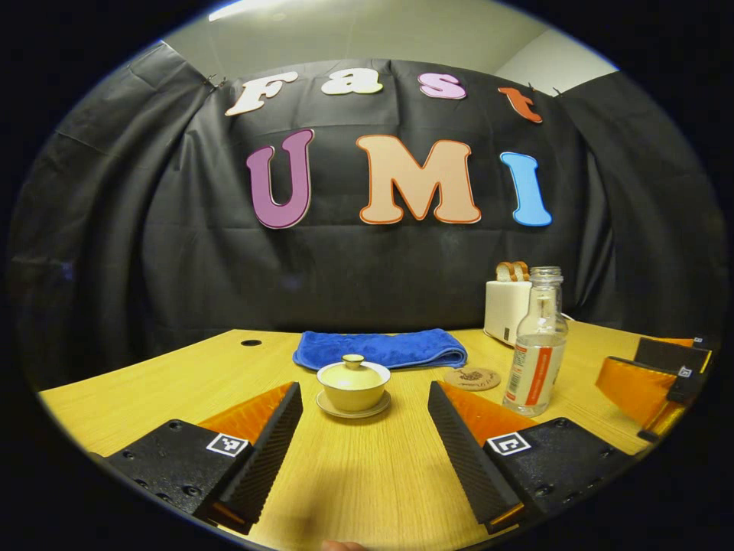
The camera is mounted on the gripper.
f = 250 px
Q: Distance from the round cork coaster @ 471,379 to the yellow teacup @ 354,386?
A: Approximately 0.205 metres.
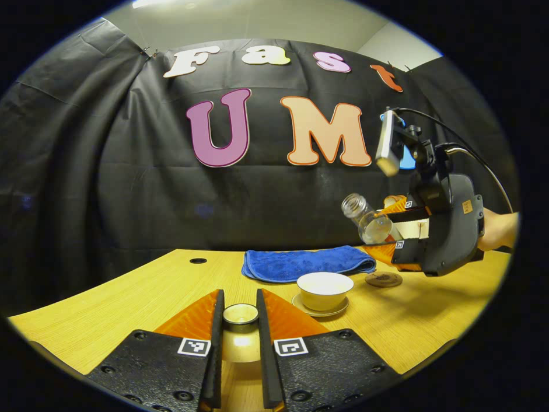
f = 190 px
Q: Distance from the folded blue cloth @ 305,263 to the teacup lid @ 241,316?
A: Approximately 0.343 metres.
